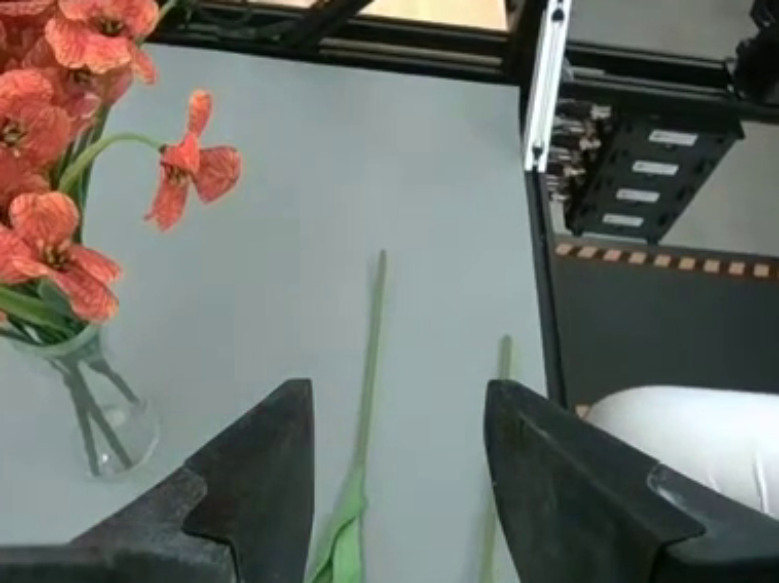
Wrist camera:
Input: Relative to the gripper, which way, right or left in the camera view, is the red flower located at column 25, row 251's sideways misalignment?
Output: Left.
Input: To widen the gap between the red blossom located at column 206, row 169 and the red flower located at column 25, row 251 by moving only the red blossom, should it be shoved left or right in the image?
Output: Right.
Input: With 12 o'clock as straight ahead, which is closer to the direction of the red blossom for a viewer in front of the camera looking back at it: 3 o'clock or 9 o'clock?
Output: 3 o'clock.
